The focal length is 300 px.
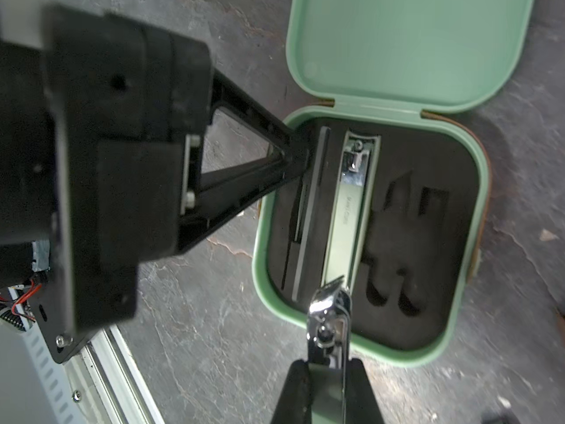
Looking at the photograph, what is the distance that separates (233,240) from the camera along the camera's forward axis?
0.665 feet

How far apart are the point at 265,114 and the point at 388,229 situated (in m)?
0.076

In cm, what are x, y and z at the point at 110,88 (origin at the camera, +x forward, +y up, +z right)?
(6.7, 2.3, -3.4)

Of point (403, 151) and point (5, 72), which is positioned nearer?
point (5, 72)

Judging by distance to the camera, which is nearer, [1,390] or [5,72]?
[5,72]

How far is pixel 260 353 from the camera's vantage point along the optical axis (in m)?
0.195

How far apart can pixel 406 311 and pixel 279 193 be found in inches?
3.49

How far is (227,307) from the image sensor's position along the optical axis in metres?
0.207

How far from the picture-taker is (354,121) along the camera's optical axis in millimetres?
145

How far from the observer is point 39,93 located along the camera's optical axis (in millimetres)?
81

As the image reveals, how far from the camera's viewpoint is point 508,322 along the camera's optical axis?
12.4 centimetres

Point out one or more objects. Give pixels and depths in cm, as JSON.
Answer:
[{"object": "shorter clipper", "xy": [327, 325], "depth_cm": 8.6}, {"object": "mint green case", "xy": [411, 26], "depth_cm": 13.7}]

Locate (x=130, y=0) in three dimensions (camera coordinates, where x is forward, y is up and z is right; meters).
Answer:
(0.244, 0.146, -0.110)

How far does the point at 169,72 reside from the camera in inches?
2.82

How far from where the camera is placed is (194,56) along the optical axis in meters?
0.074

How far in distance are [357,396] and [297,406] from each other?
0.050 feet

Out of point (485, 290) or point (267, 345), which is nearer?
point (485, 290)

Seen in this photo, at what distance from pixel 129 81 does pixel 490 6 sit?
14.6 cm
